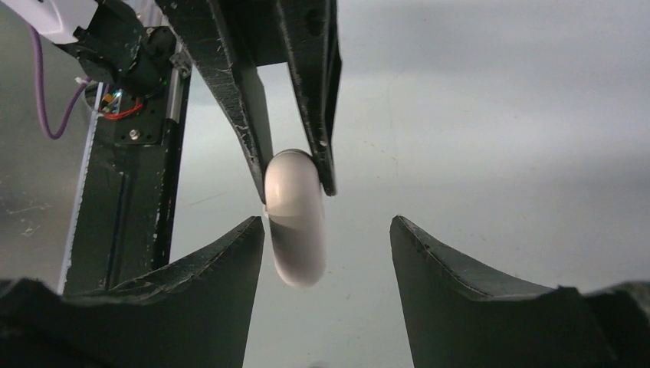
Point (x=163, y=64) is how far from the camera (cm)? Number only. 50.2
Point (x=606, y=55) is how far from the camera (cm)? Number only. 47.6
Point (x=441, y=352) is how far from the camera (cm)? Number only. 8.4
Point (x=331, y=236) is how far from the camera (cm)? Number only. 43.9
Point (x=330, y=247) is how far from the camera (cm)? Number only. 43.6
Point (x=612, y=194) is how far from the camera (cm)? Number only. 43.0
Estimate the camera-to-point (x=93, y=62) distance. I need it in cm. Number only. 38.8
